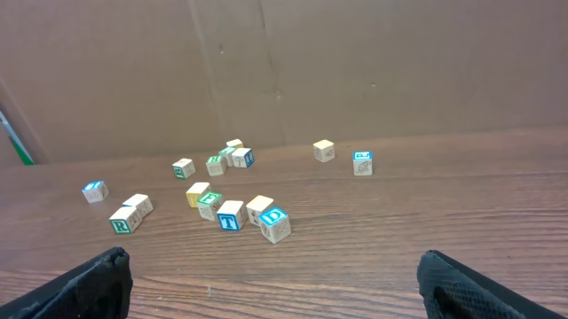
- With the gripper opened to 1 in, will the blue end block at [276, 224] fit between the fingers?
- no
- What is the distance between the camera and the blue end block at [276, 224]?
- That's 36.4 cm.
